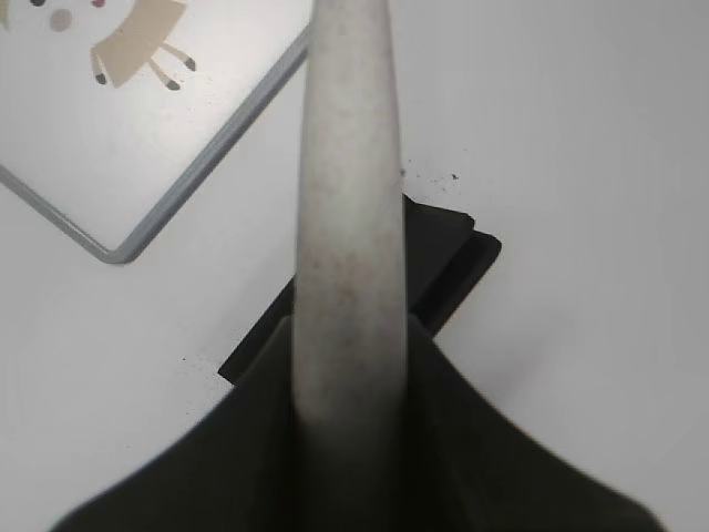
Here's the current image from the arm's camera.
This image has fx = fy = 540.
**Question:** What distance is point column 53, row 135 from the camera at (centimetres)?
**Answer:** 30.9

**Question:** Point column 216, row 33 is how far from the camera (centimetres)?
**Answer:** 30.9

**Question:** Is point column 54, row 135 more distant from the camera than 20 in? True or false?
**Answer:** False.

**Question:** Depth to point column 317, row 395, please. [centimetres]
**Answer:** 8.7

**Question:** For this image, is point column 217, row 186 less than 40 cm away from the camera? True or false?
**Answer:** True.

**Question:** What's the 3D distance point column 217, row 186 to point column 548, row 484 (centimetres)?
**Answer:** 29.1

